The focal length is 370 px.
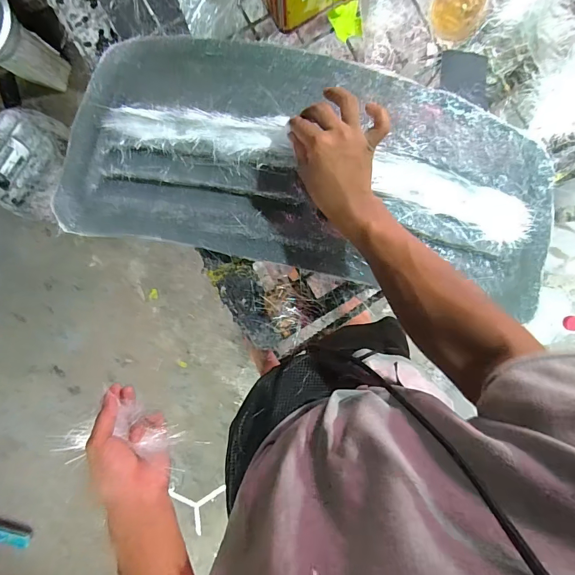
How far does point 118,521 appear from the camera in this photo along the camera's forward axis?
1.234 ft

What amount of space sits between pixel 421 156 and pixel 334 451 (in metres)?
0.376

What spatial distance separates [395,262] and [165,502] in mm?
352

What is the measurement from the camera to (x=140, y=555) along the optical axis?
0.366 m

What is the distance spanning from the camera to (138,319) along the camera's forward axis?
4.582 feet

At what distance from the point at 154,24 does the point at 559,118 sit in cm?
57.8

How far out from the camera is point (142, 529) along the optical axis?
1.238 feet

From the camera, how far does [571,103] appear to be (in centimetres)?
52.3

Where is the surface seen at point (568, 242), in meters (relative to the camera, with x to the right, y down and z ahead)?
(0.761, -0.121, 1.013)

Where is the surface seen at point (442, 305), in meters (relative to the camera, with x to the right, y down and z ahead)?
(0.151, 0.017, 0.364)

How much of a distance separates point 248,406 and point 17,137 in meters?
1.195

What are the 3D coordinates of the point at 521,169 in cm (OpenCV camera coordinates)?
(31.7, -15.9, 50.7)

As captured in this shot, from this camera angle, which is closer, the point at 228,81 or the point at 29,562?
the point at 228,81

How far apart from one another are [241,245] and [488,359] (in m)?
0.319

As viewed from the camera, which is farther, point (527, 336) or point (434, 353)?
point (434, 353)

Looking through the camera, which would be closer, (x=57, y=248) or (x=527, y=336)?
(x=527, y=336)

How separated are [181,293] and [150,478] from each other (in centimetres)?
99.9

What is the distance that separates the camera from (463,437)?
256 millimetres

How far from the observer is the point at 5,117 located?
3.798 ft

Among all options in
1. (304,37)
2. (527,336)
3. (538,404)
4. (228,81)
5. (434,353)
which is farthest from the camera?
(304,37)

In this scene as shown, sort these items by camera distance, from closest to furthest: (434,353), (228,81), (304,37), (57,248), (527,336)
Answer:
(527,336) → (434,353) → (228,81) → (304,37) → (57,248)

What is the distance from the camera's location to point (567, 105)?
0.524 metres

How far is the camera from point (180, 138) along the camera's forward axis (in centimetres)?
48.5
